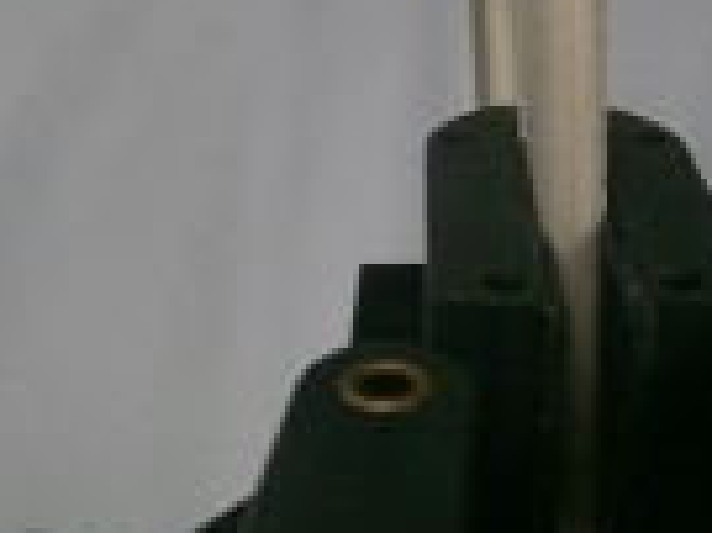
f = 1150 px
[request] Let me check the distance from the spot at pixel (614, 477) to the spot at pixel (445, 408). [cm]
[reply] Close to 2.1 cm.
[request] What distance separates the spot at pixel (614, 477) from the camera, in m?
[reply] Looks like 0.086 m.
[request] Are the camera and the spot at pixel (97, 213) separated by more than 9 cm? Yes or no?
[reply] yes
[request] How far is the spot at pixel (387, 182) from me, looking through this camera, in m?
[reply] The depth is 0.221 m.
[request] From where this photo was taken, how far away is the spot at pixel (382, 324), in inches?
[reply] The spot at pixel (382, 324) sits about 3.5 in away.
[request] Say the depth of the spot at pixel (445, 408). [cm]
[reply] Maybe 7.1 cm.
